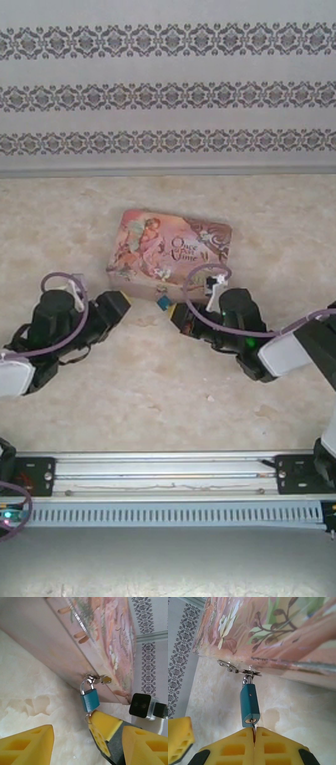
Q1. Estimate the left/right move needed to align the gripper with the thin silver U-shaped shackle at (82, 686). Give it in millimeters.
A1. 8 to the left

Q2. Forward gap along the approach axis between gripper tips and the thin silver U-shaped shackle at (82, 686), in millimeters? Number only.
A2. 91

